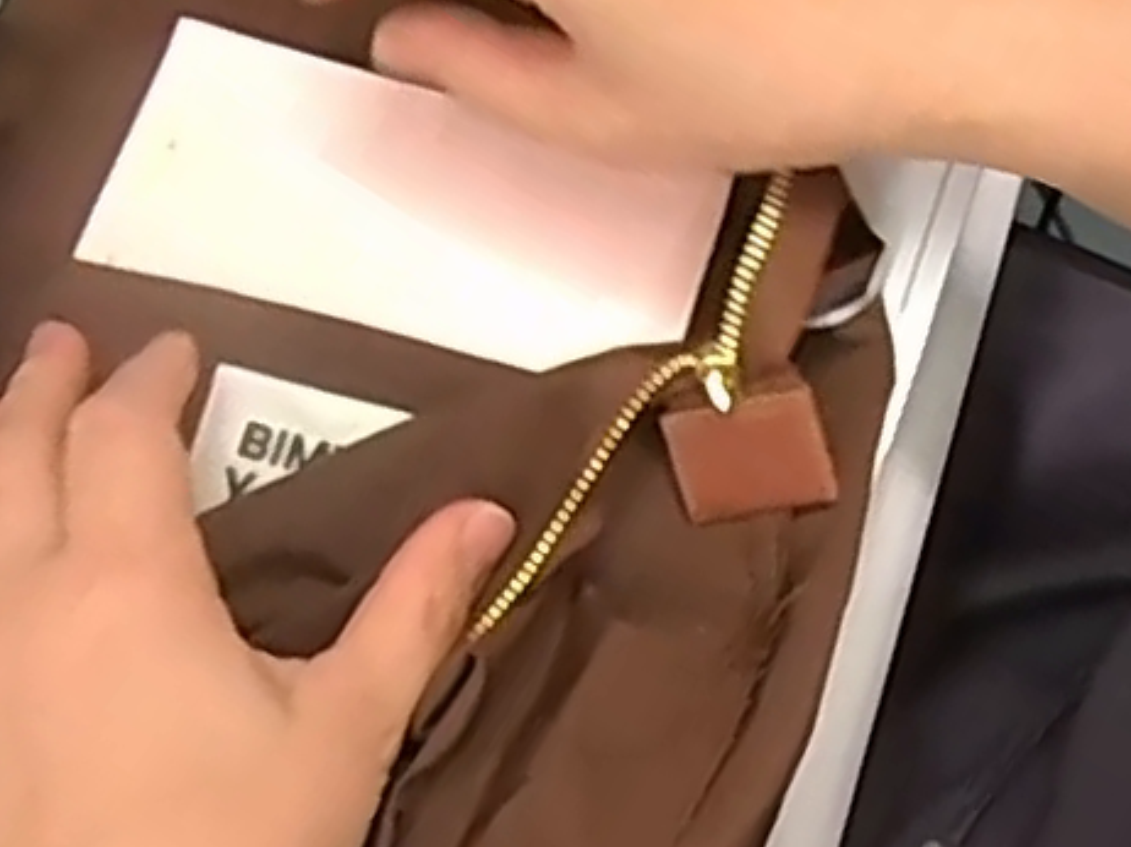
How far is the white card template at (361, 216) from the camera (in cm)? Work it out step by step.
Opposite edges: (124, 137), (695, 303)
Actual size ≈ 14.4 cm
Size in pixels = √((695 - 124)² + (303 - 137)²) = 595 px
Focal length ≈ 1480 px
Distance = focal length · actual size / size in pixels = 1480 · 14.4 / 595 = 35.8 cm
